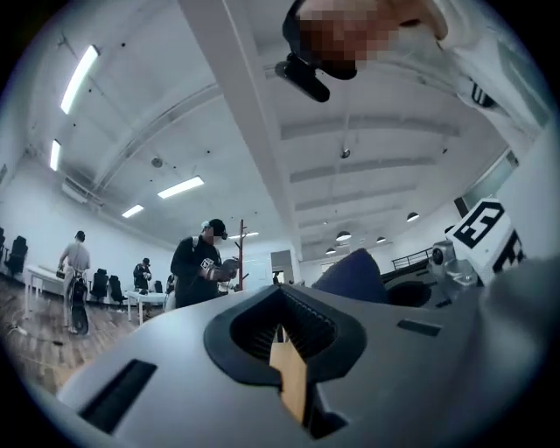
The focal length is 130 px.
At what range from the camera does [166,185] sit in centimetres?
299.8

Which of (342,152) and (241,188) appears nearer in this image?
(342,152)

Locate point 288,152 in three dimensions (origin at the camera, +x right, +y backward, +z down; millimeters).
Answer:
(207, -2803, -1589)

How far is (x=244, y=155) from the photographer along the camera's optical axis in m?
2.769

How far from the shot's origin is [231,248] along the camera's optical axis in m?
5.668

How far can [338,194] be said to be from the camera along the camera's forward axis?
430.2 cm

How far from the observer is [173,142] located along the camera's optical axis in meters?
2.007

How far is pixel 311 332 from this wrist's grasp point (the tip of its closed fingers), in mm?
48

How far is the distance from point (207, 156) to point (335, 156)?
10.014 feet

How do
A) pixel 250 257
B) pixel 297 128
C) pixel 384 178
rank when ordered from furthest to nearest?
pixel 250 257, pixel 384 178, pixel 297 128

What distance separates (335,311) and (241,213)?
198.25 inches

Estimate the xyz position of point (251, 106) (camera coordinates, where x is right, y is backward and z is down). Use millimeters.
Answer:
(-188, -723, -794)

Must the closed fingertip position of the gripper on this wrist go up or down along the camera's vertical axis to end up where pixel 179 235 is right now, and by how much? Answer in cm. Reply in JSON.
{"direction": "down", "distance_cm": 59.7}

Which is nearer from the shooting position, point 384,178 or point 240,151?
point 240,151

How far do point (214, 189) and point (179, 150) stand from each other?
149.3 centimetres

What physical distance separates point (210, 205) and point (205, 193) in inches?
23.69

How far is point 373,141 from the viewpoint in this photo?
2511 mm

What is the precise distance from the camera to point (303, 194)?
13.641ft

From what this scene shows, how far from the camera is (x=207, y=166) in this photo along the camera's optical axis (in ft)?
9.305

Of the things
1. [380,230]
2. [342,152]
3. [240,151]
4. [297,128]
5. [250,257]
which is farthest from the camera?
[380,230]

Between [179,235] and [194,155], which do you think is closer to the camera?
[194,155]

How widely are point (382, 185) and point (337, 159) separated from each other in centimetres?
241.8

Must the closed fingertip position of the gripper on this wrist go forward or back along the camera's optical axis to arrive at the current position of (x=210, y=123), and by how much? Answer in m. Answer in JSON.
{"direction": "forward", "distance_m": 1.821}

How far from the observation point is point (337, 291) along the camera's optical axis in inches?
4.21

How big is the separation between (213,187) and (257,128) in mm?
3153

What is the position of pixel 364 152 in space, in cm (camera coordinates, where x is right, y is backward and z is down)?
(220.6, -285.1, -181.0)

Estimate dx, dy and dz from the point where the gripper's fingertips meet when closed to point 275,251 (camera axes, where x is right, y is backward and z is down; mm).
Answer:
(-174, -5294, 1158)
